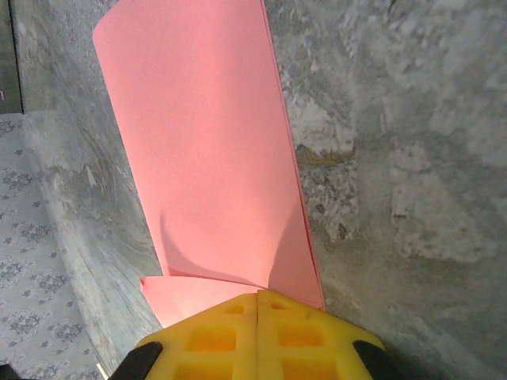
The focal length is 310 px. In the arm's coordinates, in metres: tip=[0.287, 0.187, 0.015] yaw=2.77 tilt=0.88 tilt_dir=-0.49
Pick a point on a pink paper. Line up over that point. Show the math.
Pink paper: pixel (188, 66)
Spot straight below the gripper: (261, 305)
Offset right in the picture ≈ -0.027 m
Offset up in the picture ≈ 0.069 m
Picture right, in the arm's axes = (cos(yaw), sin(yaw)) = (cos(2.77), sin(2.77)) = (-0.932, 0.363)
Picture up, in the arm's axes = (-sin(yaw), cos(yaw)) = (-0.363, -0.932)
Move = offset right × picture right + offset up × picture up = -0.027 × (-0.932, 0.363) + 0.069 × (-0.363, -0.932) = (0.000, -0.074) m
Target = tip + move = (0.287, 0.187) + (0.000, -0.074) = (0.287, 0.113) m
Length of the move = √(0.000² + (-0.074)²) = 0.074 m
Lined up before the move (within 0.02 m)? 0.074 ≥ 0.02, so no
